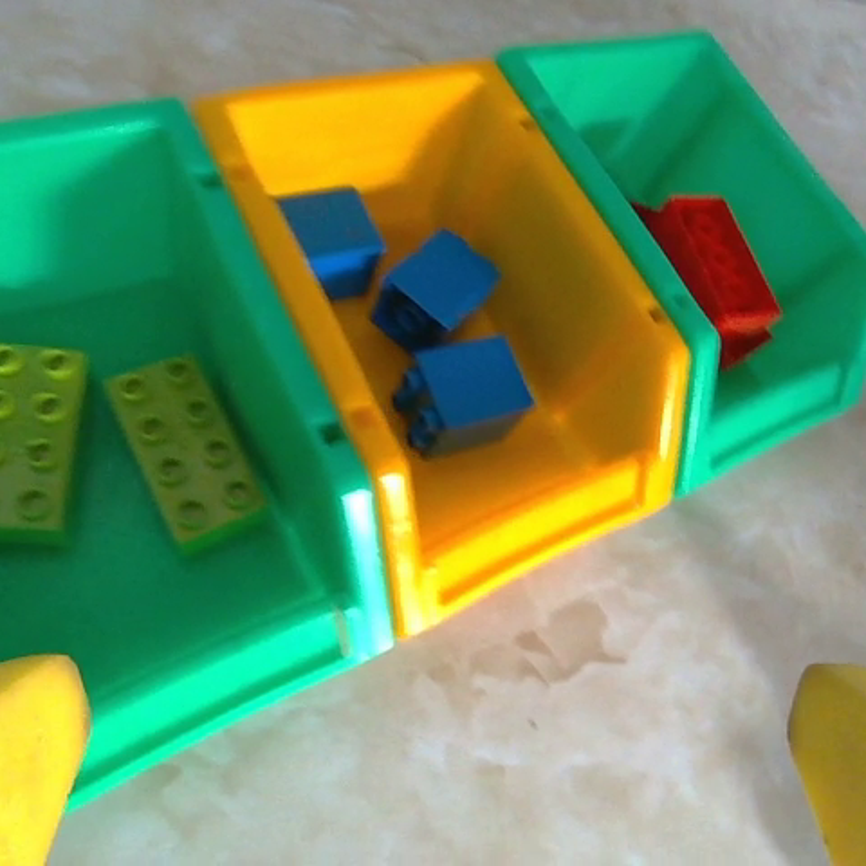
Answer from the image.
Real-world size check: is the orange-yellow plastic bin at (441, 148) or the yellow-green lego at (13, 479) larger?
orange-yellow plastic bin
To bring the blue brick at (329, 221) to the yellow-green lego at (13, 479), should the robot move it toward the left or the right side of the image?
left
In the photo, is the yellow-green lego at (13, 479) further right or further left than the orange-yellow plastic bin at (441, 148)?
left
